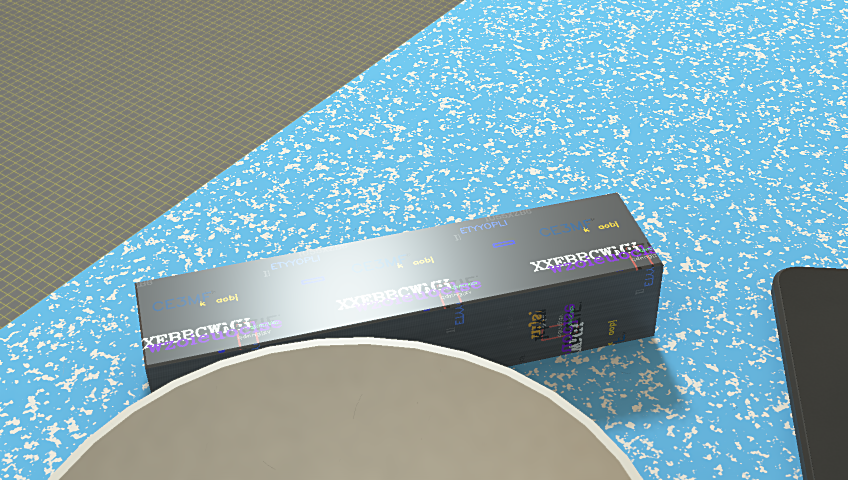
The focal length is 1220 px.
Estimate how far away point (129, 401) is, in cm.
44.2
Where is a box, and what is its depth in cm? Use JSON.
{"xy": [422, 291], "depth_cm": 42.9}
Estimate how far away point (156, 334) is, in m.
0.42
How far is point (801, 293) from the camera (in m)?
0.47
